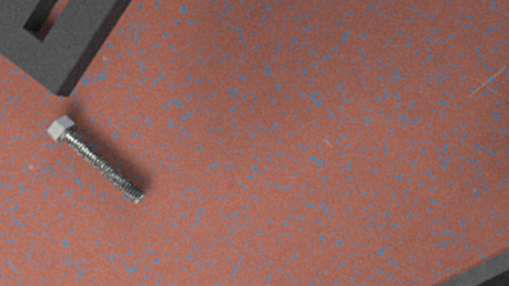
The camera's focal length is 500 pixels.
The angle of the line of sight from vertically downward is 9 degrees.
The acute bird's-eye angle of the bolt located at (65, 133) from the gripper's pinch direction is 41 degrees.
